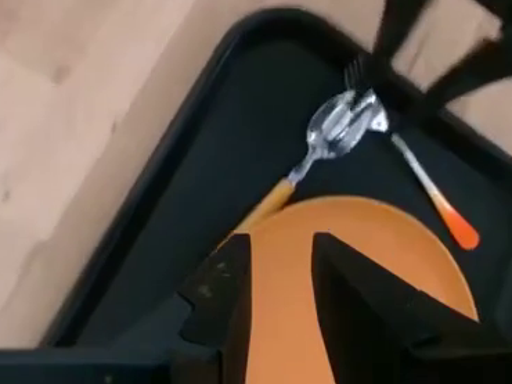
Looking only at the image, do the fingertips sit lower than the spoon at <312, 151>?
yes

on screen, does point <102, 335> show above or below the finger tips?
below

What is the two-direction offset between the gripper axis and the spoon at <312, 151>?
right: 0.045m and down: 0.052m

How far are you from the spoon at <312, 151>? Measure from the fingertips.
~0.261m

